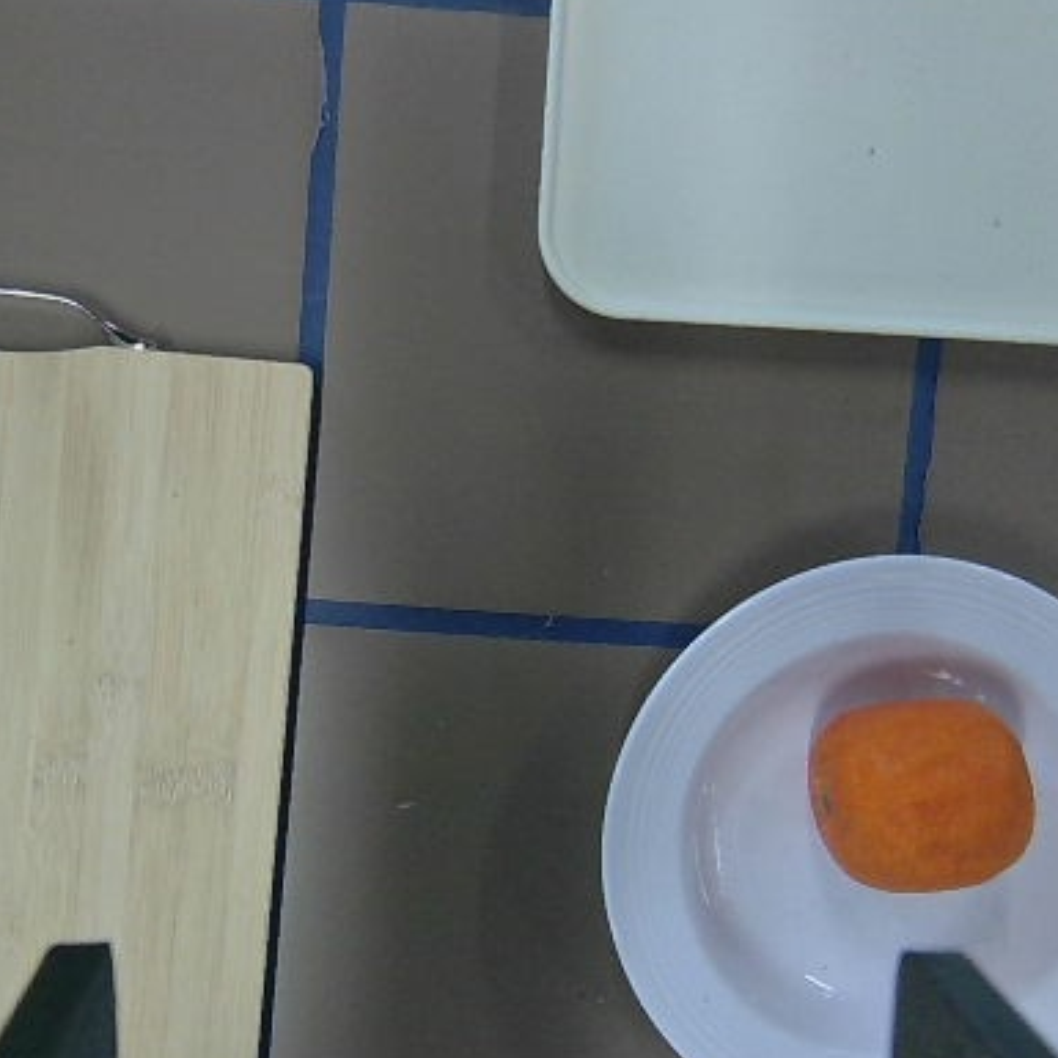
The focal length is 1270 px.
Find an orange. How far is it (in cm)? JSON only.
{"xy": [924, 803], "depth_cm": 44.3}
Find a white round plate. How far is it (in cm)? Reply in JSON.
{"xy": [759, 954], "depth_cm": 50.5}
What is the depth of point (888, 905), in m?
0.511
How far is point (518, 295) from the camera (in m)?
0.500
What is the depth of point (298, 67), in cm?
49.3
